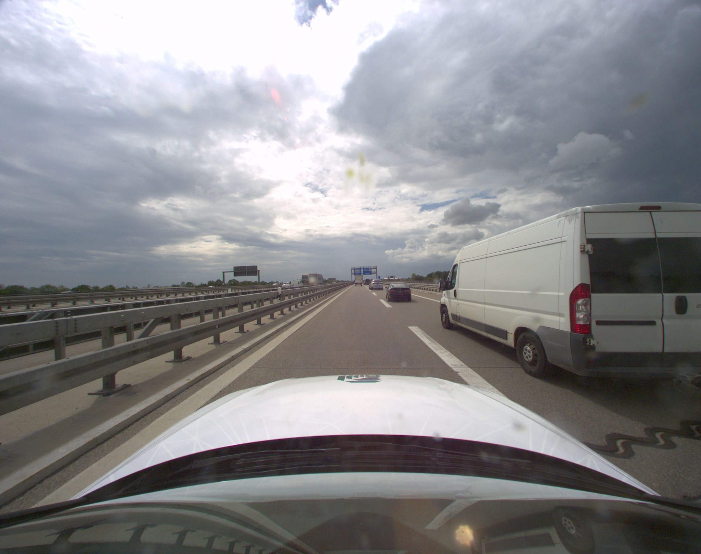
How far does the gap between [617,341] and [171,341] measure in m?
5.89

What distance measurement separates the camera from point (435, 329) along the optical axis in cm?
786

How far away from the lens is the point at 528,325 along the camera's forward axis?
4067 millimetres

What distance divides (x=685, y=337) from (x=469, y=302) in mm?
3630

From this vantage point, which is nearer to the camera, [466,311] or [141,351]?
[141,351]

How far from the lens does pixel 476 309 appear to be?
5.86m

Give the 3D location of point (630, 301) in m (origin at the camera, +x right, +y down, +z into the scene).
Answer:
(2.73, 0.26, 2.60)

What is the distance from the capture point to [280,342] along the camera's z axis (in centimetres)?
654

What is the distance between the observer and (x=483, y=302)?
5.53 m

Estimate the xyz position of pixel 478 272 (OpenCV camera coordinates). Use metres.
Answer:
(2.72, -0.06, 5.80)

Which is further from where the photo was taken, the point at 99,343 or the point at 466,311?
the point at 466,311

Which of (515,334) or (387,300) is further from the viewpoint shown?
(387,300)

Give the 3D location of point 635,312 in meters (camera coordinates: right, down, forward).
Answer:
(2.82, 0.37, 2.64)

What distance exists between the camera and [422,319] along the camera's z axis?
974 centimetres

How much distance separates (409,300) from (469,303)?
465 inches

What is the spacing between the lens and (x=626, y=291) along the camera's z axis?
2.62m

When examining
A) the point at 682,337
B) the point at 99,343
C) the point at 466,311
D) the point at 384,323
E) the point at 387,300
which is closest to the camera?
the point at 682,337

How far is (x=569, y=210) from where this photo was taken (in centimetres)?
345

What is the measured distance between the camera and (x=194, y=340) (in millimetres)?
4698

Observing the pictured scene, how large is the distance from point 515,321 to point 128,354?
18.9 ft

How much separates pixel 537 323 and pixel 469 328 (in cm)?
260

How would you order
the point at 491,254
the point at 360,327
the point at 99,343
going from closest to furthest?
the point at 99,343 → the point at 491,254 → the point at 360,327

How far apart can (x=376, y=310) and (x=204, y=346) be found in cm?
853
